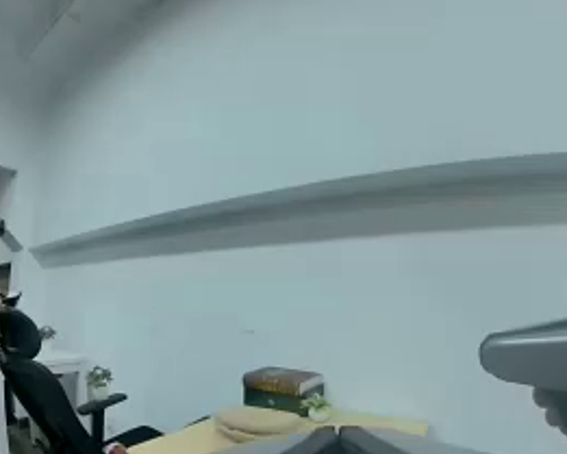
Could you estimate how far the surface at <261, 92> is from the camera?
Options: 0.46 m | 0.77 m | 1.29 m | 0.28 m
1.29 m
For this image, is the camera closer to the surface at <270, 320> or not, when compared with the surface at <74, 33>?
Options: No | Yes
Yes
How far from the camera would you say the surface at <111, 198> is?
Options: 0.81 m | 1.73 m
1.73 m
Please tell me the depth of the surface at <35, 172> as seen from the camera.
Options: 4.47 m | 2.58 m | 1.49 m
2.58 m
